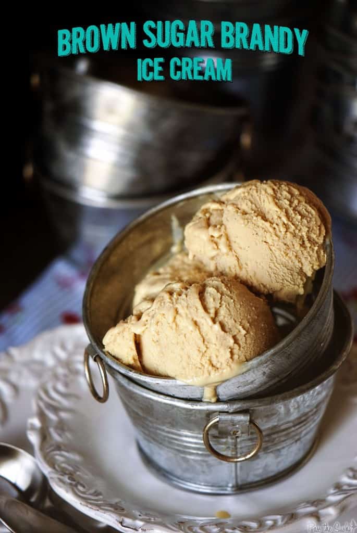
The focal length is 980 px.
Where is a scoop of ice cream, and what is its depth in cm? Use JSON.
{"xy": [196, 331], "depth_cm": 40.3}
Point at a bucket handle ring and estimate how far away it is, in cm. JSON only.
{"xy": [230, 457], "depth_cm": 41.3}
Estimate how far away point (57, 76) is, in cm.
59.5
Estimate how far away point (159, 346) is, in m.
0.409
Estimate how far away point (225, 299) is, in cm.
40.6
